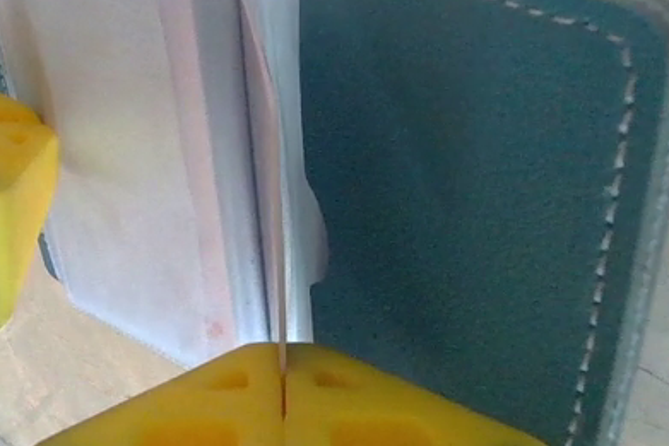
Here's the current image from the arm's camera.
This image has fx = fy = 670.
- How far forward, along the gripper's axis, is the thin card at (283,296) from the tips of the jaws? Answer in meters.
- 0.032 meters
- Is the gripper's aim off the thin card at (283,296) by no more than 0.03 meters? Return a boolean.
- true
